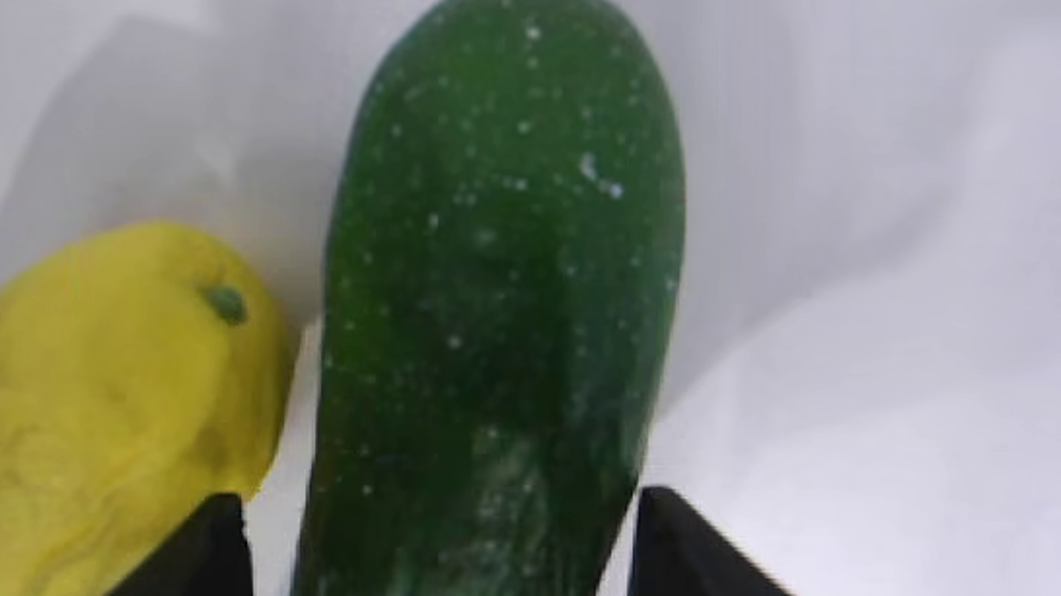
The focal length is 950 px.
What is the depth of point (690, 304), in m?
0.131
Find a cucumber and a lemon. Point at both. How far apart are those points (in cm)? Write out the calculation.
Cucumber: at (509, 226), depth ~ 10.0 cm
Lemon: at (111, 392), depth ~ 11.8 cm
Gap across the image ~ 5.1 cm
Depth gap = 11.8 - 10.0 = 1.8 cm
Straight-line distance = sqrt(gap across the image**2 + depth gap**2) = sqrt(5.1**2 + 1.8**2) = 5.4 cm
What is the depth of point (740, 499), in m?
0.139
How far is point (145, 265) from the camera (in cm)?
12.3
